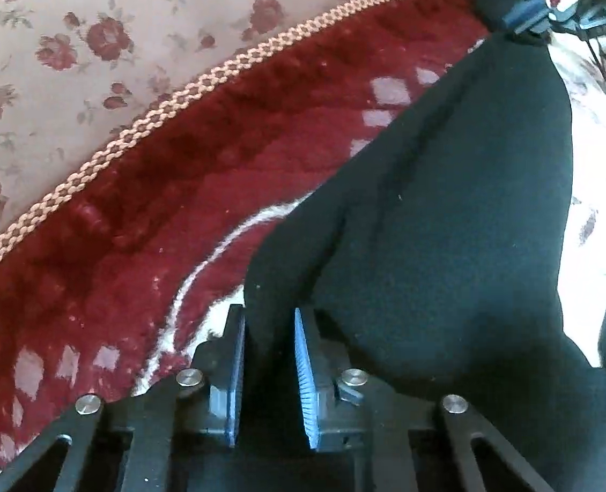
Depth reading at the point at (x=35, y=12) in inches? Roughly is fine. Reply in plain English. The point at (x=35, y=12) has a depth from the camera of 3 inches.
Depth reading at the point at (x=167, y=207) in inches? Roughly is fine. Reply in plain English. The point at (x=167, y=207) has a depth from the camera of 6 inches.
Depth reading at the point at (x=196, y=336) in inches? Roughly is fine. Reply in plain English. The point at (x=196, y=336) has a depth from the camera of 5 inches.
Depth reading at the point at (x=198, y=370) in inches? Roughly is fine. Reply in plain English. The point at (x=198, y=370) has a depth from the camera of 3 inches.
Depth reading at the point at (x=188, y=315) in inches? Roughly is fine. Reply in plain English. The point at (x=188, y=315) has a depth from the camera of 5 inches.
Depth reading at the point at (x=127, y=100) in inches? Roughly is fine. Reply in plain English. The point at (x=127, y=100) has a depth from the camera of 5 inches.
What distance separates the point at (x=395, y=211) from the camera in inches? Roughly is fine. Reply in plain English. The distance between the lens and the point at (x=395, y=211) is 5 inches.
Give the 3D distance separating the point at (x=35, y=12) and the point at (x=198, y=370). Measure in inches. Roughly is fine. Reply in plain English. A string stretched from the point at (x=35, y=12) to the point at (x=198, y=370) would measure 6 inches.
